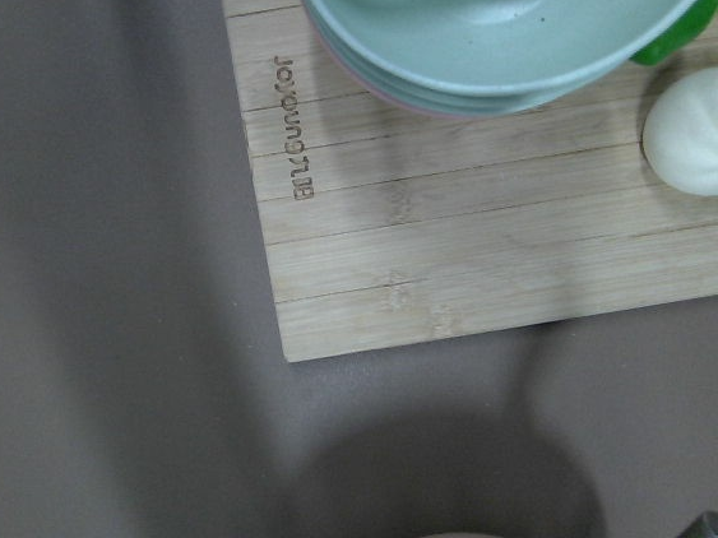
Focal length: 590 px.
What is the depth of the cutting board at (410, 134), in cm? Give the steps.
Real span ~ 20.2 cm
Opposite edges: (250, 159), (656, 96)
Span in the image = sqrt((656 - 250)**2 + (159 - 96)**2) = 411 px
Depth = focal length * real span / span in the image = 590 * 20.2 / 411 = 29.0 cm
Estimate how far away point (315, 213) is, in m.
0.296
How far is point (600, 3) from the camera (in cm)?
19.9
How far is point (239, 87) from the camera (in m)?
0.287
